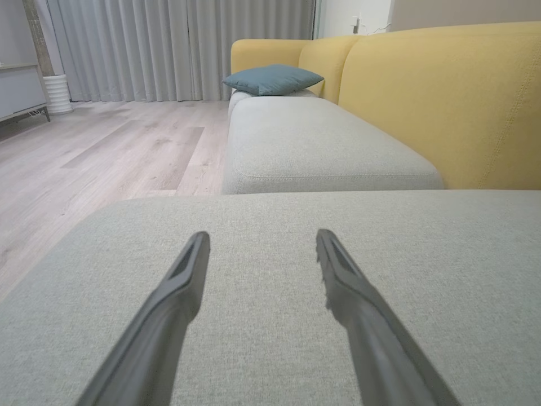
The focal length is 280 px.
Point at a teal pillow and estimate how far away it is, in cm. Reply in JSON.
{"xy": [275, 79], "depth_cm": 162.8}
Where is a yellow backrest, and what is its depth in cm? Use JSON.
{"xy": [495, 95], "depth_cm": 58.9}
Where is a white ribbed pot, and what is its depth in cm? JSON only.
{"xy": [57, 88], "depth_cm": 271.1}
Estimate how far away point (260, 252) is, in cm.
33.5
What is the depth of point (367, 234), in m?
0.362
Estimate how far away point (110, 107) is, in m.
3.151
